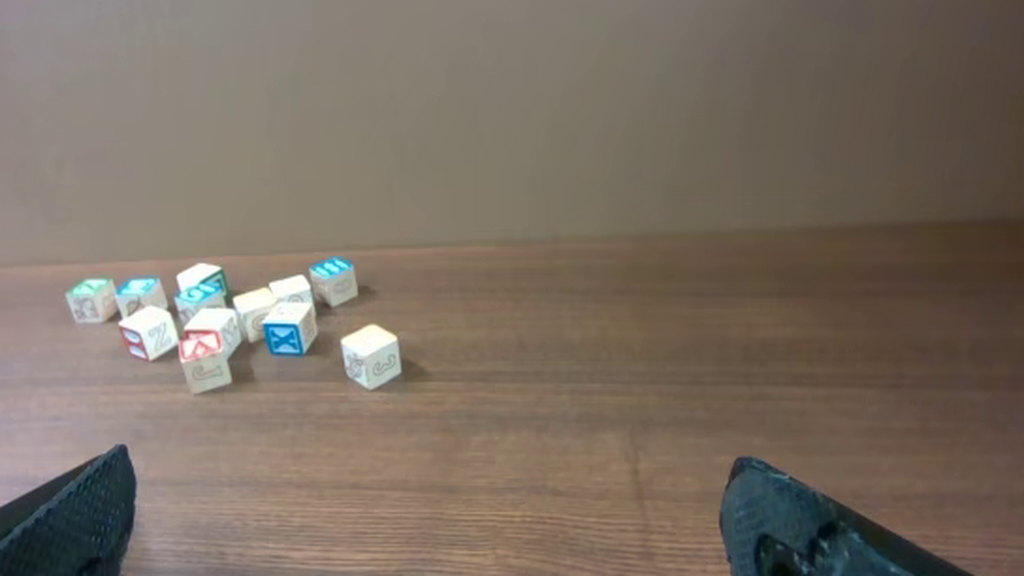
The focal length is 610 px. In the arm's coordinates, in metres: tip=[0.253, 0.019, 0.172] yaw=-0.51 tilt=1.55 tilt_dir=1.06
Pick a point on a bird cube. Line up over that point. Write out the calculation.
Bird cube: at (147, 328)
Where the gripper would land: below the image
Error right in the image ≈ -0.235 m
Error up in the image ≈ 0.334 m
Image right, in the arm's axes = (cos(yaw), sin(yaw)) = (cos(-0.51), sin(-0.51)) = (0.873, -0.488)
Image up, in the arm's axes = (-sin(yaw), cos(yaw)) = (0.488, 0.873)
Move = error right × image right + error up × image up = -0.235 × (0.873, -0.488) + 0.334 × (0.488, 0.873) = (-0.042, 0.406) m
Target = tip + move = (0.253, 0.019) + (-0.042, 0.406) = (0.211, 0.425) m
Distance to move = √((-0.042)² + 0.406²) = 0.408 m
Lined up before the move (within 0.02 m)? 0.408 ≥ 0.02, so no
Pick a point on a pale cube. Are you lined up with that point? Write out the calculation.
Pale cube: at (253, 304)
Where the gripper would land: below the image
Error right in the image ≈ -0.155 m
Error up in the image ≈ 0.353 m
Image right, in the arm's axes = (cos(yaw), sin(yaw)) = (cos(-0.51), sin(-0.51)) = (0.873, -0.488)
Image up, in the arm's axes = (-sin(yaw), cos(yaw)) = (0.488, 0.873)
Move = error right × image right + error up × image up = -0.155 × (0.873, -0.488) + 0.353 × (0.488, 0.873) = (0.037, 0.384) m
Target = tip + move = (0.253, 0.019) + (0.037, 0.384) = (0.290, 0.403) m
Distance to move = √(0.037² + 0.384²) = 0.386 m
Lined up (within 0.02 m)? 0.386 ≥ 0.02, so no
